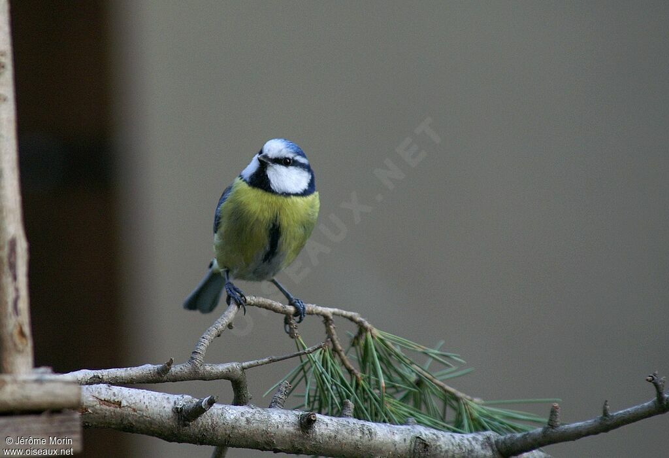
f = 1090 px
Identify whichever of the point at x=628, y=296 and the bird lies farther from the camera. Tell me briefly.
The point at x=628, y=296, I'd say.

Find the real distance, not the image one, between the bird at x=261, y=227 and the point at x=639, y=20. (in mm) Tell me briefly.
It's about 358 mm.

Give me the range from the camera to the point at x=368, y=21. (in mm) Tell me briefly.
Roughly 791 mm.

